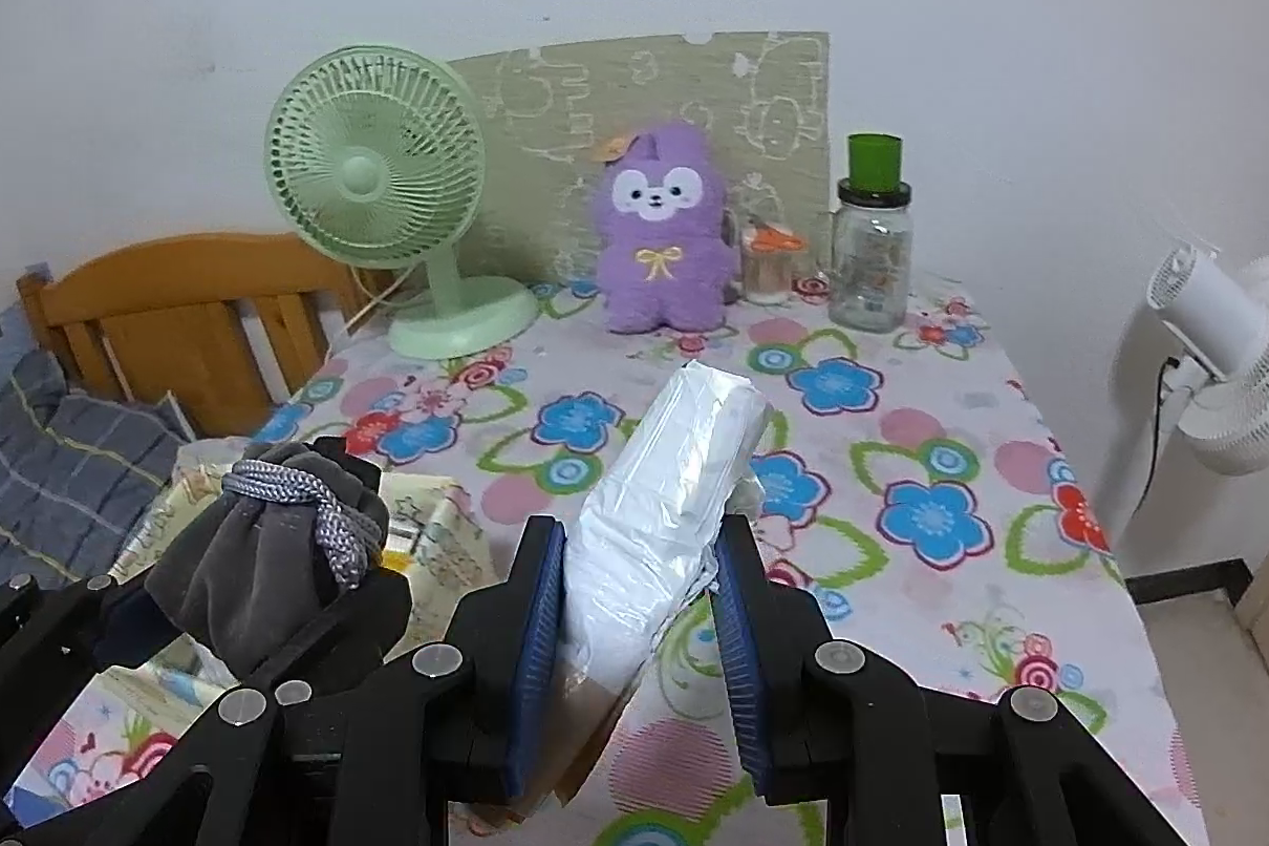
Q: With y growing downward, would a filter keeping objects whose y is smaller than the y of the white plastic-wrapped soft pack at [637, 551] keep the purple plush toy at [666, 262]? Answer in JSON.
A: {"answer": "yes"}
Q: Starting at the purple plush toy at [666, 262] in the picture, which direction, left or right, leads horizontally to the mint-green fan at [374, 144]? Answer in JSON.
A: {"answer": "left"}
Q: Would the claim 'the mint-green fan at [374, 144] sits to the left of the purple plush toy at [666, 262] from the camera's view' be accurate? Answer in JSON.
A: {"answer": "yes"}
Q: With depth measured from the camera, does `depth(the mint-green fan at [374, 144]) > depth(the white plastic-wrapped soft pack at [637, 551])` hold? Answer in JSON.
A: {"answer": "yes"}
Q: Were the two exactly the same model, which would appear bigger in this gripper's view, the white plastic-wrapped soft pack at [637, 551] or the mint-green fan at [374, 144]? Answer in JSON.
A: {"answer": "the white plastic-wrapped soft pack"}
